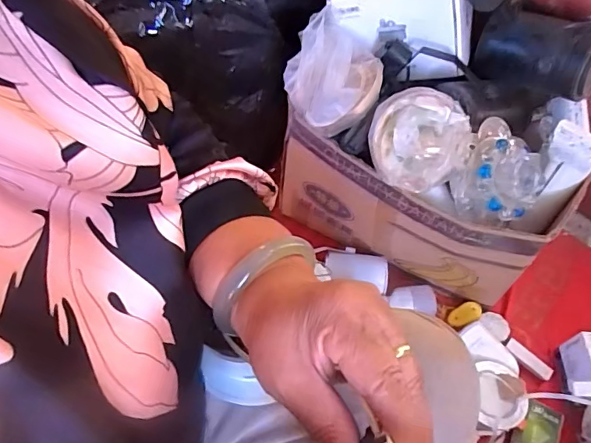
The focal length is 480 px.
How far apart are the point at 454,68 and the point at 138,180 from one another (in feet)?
2.019

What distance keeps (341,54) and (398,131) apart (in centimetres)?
16.2

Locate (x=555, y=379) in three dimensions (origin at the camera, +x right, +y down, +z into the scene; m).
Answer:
(0.438, 0.266, 0.801)

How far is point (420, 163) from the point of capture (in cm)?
66.0

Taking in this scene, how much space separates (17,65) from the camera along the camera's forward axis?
18.3 cm

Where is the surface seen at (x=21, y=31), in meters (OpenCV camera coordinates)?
(-0.103, -0.071, 0.178)

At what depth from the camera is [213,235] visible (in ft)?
0.965

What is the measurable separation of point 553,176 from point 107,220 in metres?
0.638

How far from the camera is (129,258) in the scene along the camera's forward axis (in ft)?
0.806

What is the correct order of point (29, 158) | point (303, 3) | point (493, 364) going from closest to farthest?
point (29, 158), point (493, 364), point (303, 3)

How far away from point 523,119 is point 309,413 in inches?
27.22

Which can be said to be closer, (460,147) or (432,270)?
(460,147)

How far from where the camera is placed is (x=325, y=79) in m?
0.694

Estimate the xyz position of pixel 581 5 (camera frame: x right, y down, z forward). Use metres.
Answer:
(0.414, -0.312, 0.690)

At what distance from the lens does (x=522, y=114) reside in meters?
0.750

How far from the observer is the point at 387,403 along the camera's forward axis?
202mm

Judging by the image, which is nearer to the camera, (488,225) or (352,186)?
(488,225)

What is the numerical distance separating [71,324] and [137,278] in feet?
0.134

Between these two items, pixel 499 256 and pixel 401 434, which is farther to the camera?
pixel 499 256

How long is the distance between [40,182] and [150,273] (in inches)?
2.86

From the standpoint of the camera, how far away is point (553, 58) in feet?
2.138

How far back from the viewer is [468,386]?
36.1 cm

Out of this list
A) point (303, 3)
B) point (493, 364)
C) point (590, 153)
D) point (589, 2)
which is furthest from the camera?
point (303, 3)
